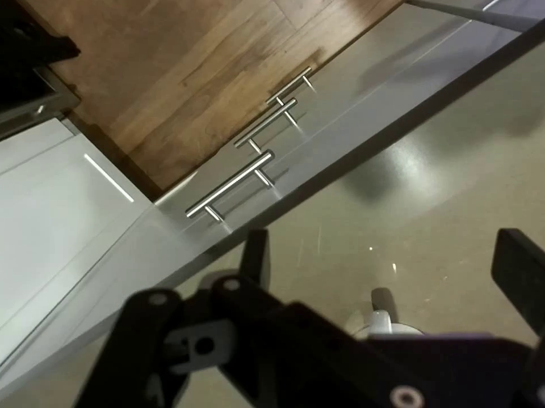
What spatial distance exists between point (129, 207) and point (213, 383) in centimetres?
89.3

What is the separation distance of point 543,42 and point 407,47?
29.6 centimetres

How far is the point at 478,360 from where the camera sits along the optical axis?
8.5cm

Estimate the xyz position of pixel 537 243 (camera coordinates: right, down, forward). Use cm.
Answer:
(19.8, 3.0, 29.7)

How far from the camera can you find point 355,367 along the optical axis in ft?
0.246

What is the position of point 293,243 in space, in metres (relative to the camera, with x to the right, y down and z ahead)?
(0.017, 0.032, 0.334)

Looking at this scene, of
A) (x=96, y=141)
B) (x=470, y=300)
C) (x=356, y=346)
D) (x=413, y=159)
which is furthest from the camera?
(x=96, y=141)

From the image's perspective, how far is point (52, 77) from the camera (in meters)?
1.246

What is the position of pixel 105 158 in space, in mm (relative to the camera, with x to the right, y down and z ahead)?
(-485, -132, 1265)

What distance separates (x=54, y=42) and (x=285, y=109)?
89.6cm

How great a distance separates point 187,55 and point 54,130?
1.370ft

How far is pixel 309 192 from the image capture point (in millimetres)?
320

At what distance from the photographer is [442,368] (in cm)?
8.3

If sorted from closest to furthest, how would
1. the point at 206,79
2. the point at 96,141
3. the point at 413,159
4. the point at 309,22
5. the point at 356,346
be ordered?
1. the point at 356,346
2. the point at 413,159
3. the point at 309,22
4. the point at 206,79
5. the point at 96,141

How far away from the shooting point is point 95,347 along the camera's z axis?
427 millimetres

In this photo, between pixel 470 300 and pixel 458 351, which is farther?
pixel 470 300

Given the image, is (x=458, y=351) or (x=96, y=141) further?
(x=96, y=141)

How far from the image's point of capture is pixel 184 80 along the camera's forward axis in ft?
3.949

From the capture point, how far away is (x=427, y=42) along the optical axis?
46.1 centimetres

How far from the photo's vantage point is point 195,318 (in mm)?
111

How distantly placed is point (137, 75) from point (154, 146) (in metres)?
0.214

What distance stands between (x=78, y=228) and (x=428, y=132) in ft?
3.247

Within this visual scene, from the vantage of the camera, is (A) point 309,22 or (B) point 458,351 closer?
(B) point 458,351
